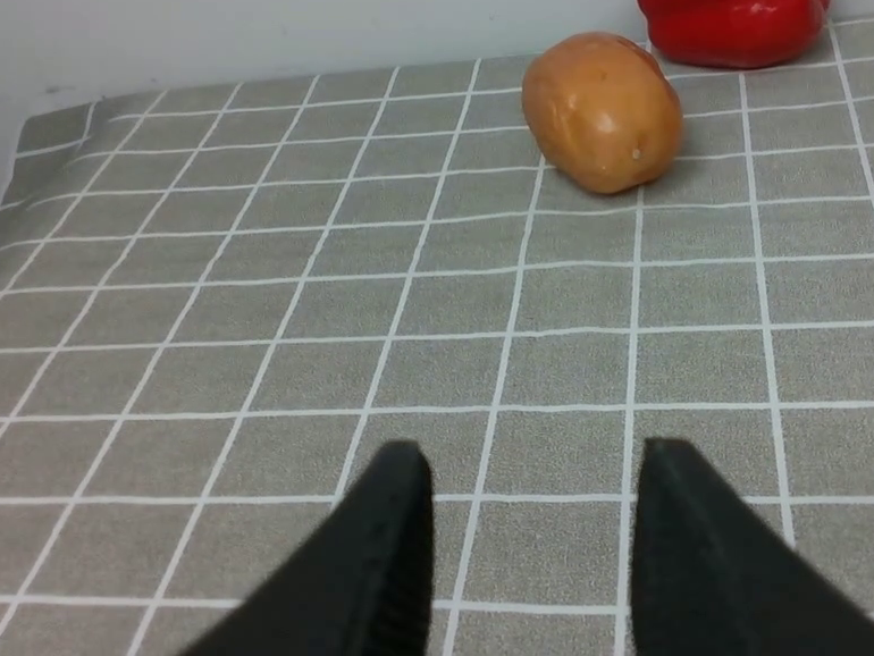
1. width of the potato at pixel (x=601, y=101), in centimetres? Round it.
6 cm.
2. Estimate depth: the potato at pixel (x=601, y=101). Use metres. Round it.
0.41 m.
